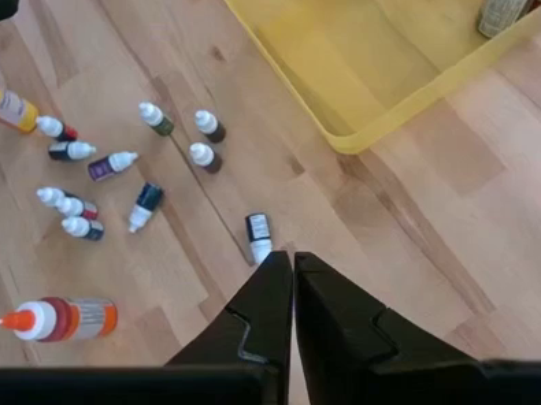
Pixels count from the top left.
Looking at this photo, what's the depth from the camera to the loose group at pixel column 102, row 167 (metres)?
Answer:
0.422m
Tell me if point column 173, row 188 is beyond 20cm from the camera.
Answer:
yes
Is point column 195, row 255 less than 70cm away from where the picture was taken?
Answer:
yes
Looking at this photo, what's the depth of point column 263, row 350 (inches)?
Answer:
2.4in
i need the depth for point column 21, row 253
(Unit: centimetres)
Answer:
43.9cm
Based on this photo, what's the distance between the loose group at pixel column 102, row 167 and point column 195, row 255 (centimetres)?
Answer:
12.6cm
